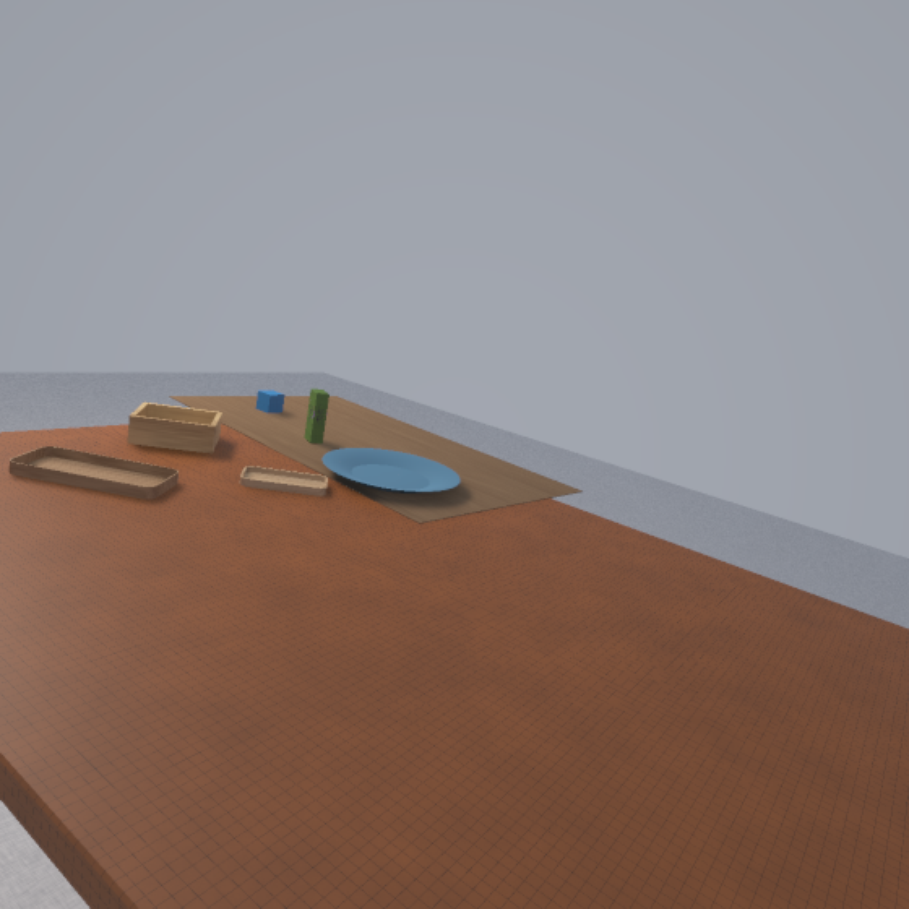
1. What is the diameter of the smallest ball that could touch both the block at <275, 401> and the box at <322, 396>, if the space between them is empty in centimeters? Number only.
16.0
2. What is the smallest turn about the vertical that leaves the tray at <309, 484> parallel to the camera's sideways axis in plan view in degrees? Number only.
8
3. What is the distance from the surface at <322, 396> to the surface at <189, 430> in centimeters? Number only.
22.1
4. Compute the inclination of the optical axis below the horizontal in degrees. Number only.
14
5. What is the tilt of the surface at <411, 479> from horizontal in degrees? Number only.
1
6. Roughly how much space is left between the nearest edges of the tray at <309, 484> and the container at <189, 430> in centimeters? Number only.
9.2
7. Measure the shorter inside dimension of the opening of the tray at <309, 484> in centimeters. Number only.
5.2
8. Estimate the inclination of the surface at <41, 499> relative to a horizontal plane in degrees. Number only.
0
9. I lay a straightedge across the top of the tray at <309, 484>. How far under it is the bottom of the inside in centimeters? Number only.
0.8
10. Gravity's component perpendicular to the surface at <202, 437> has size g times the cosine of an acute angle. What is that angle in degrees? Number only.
90
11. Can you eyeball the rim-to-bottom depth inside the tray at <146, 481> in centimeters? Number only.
1.3
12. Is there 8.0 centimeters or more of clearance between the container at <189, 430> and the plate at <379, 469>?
Yes.
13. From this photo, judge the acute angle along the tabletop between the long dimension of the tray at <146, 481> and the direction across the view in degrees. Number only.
2
